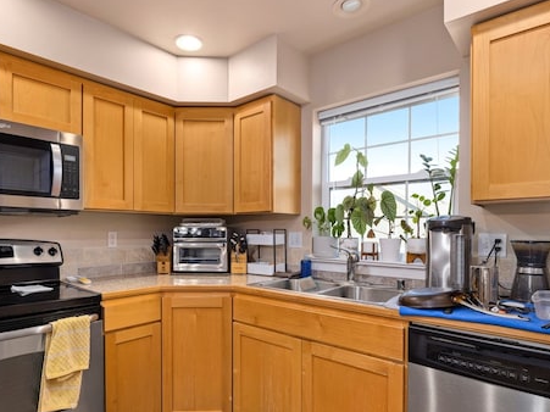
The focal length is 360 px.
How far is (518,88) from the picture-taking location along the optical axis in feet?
5.01

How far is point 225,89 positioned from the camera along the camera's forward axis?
2.51 m

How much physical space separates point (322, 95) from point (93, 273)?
197cm

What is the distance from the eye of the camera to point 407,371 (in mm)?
1406

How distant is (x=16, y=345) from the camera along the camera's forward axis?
133 cm

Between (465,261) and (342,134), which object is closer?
(465,261)

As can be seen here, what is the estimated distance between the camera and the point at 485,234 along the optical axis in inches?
70.9

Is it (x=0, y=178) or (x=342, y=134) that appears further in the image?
(x=342, y=134)

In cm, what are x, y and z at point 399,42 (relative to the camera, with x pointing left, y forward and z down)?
(-72, 221, -95)

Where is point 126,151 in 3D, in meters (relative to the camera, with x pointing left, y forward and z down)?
(0.96, 2.22, -0.34)

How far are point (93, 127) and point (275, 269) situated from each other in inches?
57.8

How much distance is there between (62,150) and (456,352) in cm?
206

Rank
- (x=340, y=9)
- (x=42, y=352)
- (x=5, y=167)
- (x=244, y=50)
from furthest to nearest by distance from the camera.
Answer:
(x=244, y=50) → (x=340, y=9) → (x=5, y=167) → (x=42, y=352)

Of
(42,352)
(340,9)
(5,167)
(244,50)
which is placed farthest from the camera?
(244,50)

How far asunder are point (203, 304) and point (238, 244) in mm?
629

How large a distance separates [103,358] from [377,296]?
1513 mm

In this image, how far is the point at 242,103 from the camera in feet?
8.28

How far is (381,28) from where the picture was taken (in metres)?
2.29

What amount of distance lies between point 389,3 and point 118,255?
228cm

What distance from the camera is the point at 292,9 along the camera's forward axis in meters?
2.06

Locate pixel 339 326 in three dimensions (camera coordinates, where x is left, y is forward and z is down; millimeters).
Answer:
(-284, 1592, 541)

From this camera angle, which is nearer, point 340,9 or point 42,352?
point 42,352

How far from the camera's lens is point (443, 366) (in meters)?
1.33
